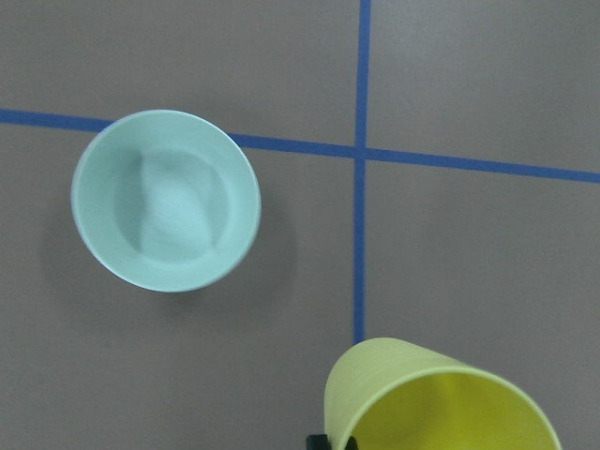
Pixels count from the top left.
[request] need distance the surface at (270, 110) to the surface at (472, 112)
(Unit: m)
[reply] 0.191
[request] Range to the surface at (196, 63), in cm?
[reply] 34.9
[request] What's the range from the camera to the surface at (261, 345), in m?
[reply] 0.347
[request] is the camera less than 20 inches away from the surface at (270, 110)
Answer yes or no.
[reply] Yes
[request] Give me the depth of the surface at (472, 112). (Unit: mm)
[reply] 406
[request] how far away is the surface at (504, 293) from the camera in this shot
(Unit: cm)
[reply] 40.2
